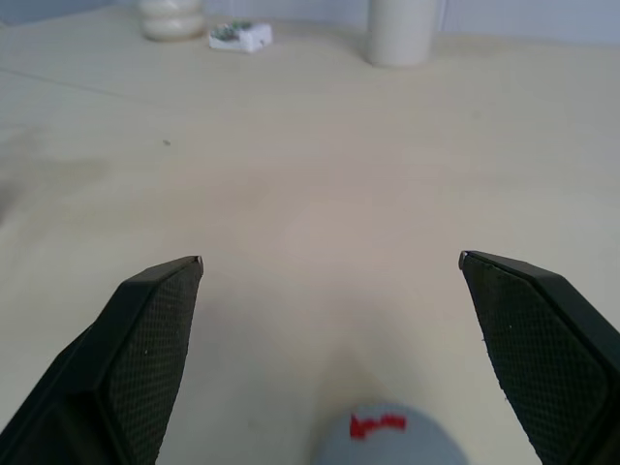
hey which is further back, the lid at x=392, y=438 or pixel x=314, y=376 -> Probably pixel x=314, y=376.
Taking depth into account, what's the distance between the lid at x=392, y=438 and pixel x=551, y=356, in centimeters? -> It comes to 7.8 cm.
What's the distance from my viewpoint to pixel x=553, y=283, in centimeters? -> Around 7.3 cm.
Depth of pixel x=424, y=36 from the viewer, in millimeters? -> Close to 452 mm.
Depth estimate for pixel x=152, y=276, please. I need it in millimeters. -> Roughly 80 mm.
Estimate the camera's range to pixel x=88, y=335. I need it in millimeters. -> Roughly 63 mm.
